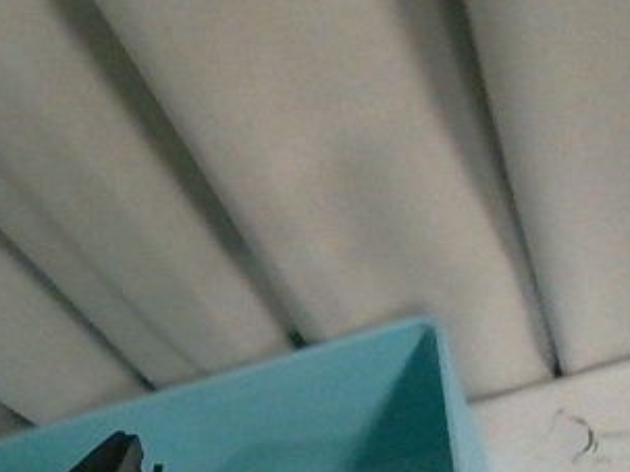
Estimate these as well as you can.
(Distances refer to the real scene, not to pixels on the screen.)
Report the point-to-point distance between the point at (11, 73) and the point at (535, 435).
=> approx. 30.1 cm
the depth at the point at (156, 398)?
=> approx. 40.7 cm
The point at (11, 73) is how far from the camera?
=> approx. 28.1 cm
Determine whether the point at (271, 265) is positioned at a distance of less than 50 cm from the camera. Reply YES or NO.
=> YES
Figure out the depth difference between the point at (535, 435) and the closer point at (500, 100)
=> approx. 13.7 cm
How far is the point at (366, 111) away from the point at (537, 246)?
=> approx. 10.3 cm
